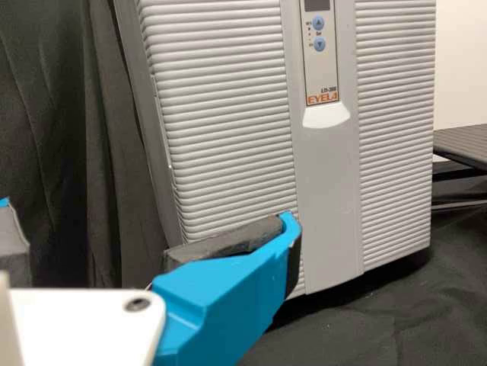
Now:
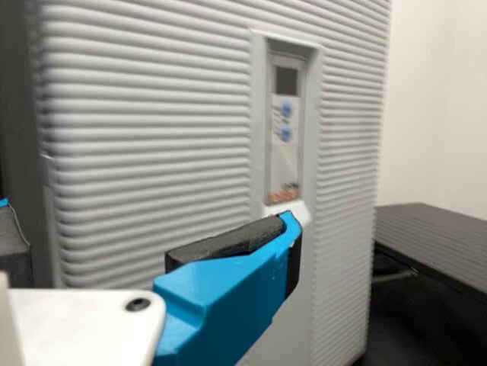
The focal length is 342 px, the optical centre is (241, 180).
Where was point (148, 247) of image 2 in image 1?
[217, 132]
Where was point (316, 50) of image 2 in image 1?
out of view
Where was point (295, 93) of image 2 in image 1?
[327, 6]
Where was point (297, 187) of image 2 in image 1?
[334, 89]
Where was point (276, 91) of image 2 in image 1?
[307, 8]
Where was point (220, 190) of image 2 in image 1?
[265, 91]
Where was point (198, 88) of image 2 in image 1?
[239, 17]
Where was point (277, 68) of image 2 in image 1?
out of view
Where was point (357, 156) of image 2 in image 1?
[400, 55]
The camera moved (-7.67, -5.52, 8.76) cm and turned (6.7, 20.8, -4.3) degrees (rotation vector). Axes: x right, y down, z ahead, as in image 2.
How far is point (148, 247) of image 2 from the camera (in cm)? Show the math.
Same point in image 1: (217, 132)
Lens distortion: small
Corrected for the turn = (217, 132) rotated by (-6.7, -20.8, 4.3) degrees = (86, 163)
Shift in y = 163 - 247 = -84 px
Pixels from centre = 163 - 180 = -17 px
Depth = (focal length × move down - pixels from centre × move ahead) / shift = (342 × (-5.52) - (-17) × 8.76) / (-84) = (-1887.84 - (-148.92)) / (-84) = -1738.92 / (-84) = 20.7 cm
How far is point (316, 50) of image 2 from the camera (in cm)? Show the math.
Same point in image 1: out of view, so can't triangulate
Depth ≈ 26.6 cm
